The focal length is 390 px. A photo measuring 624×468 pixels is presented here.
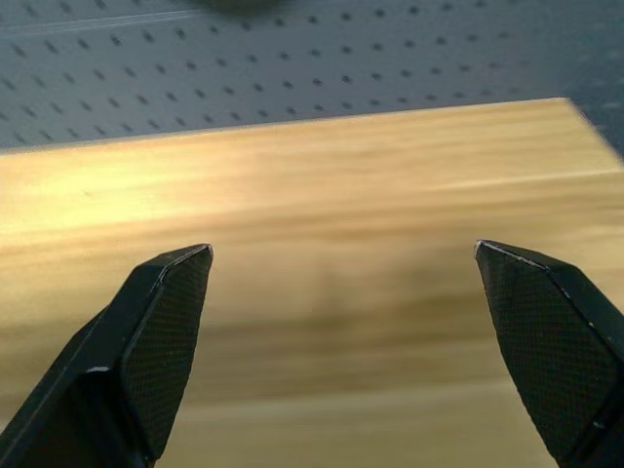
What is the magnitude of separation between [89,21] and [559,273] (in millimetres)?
298

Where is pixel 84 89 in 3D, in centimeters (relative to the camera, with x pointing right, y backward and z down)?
(-16.6, -28.2, -10.6)

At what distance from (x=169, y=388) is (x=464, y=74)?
0.291 metres

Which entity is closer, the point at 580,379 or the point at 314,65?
the point at 580,379

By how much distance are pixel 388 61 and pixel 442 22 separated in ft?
0.137

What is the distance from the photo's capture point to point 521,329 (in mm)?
82

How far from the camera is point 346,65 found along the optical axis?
10.87 inches

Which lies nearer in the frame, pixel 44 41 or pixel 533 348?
pixel 533 348

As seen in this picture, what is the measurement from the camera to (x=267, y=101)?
0.291 m

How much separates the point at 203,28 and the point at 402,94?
14.9 centimetres

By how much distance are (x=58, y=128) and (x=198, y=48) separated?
0.443 ft

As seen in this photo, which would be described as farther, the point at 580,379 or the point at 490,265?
the point at 490,265

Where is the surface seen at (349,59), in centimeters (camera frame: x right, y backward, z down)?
(3.0, -27.4, -12.3)

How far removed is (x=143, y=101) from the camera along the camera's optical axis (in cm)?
28.9

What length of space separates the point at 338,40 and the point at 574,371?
254mm

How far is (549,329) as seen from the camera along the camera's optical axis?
0.238ft

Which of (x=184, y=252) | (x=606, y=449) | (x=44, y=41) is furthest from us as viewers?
(x=44, y=41)

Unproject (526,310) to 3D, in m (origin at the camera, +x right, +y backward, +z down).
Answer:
(0.046, -0.080, 0.016)

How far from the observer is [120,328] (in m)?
0.063

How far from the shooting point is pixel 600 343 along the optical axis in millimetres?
60

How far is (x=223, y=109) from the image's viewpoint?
0.294m

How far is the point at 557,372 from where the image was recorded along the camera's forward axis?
0.070 meters

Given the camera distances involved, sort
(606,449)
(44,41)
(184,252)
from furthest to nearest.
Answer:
(44,41) > (184,252) > (606,449)
